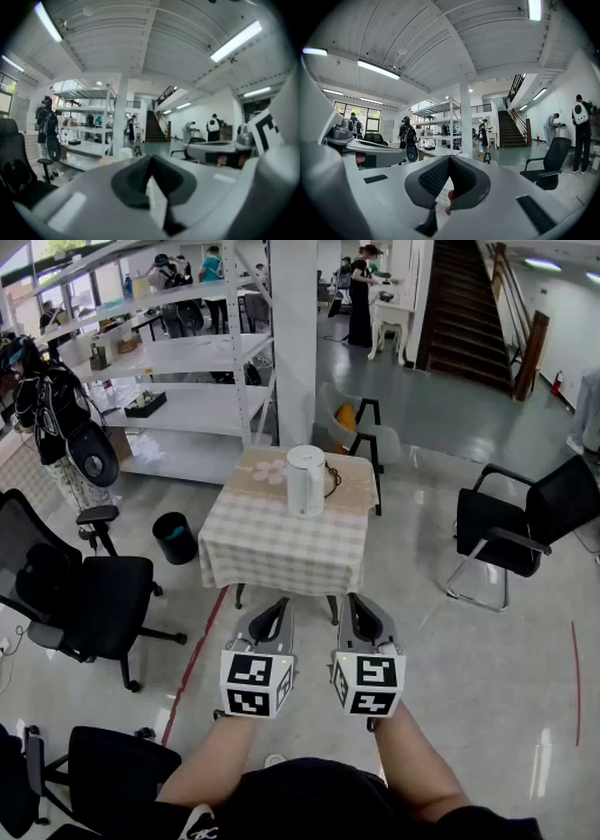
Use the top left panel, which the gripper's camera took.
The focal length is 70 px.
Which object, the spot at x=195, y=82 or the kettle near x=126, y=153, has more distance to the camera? The spot at x=195, y=82 is deeper.
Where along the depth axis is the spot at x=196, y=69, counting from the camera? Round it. Maybe 1.5 metres.
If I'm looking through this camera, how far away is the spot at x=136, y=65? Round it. 1.7 metres from the camera.
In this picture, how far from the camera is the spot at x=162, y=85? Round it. Roughly 7.5 metres from the viewpoint.
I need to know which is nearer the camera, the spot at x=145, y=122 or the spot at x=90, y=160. Going with the spot at x=90, y=160.
